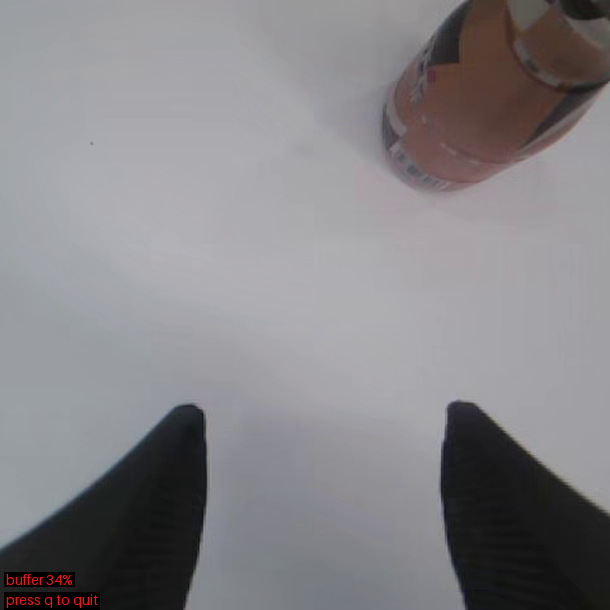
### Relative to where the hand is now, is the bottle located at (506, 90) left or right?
right

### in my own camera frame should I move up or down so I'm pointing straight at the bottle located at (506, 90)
up

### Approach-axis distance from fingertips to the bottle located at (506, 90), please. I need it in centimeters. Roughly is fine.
9 cm

